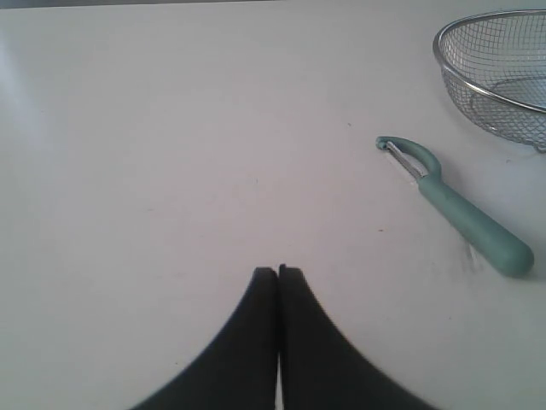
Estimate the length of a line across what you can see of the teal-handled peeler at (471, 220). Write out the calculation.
True size ≈ 16.2 cm
Edge pixels: (384, 135), (527, 274)
Size in pixels = √((527 - 384)² + (274 - 135)²) = 199 px
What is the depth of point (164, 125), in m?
0.397
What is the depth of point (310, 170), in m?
0.349
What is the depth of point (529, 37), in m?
0.471
